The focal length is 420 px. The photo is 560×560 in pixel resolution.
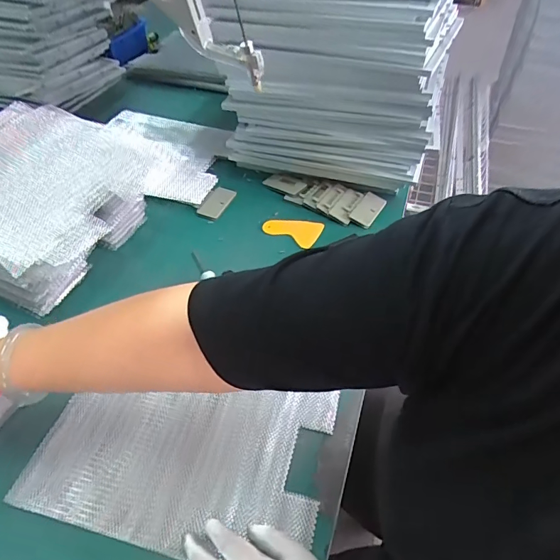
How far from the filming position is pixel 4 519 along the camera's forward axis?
441 millimetres

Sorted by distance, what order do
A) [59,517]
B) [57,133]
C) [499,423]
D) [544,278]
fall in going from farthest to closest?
[57,133]
[59,517]
[499,423]
[544,278]

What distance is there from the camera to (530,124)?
1363 mm

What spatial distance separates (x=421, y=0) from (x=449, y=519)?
0.586 m

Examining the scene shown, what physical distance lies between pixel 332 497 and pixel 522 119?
1365 millimetres

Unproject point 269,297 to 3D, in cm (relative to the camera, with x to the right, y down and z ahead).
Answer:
(-0.8, 1.3, 31.0)

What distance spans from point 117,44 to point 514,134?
1.276 metres

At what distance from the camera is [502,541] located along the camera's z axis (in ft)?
0.770

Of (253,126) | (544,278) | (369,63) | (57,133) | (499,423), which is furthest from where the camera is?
(253,126)

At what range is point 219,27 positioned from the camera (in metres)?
0.644

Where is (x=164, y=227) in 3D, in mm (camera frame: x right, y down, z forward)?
(-209, -96, 760)

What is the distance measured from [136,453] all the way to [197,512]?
0.322 ft

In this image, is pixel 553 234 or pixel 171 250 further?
pixel 171 250

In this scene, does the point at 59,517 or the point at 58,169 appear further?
the point at 58,169

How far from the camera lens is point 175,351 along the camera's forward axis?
0.340m

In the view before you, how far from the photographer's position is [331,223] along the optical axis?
75.7cm

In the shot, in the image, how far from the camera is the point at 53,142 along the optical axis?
662 mm

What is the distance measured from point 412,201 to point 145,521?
952 mm

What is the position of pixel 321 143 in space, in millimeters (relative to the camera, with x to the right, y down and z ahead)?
(74, -243, 749)

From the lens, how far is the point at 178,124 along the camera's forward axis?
962mm

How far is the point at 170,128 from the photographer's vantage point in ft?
3.167

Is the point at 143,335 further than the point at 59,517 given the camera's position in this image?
No

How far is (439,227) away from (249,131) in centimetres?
59.2
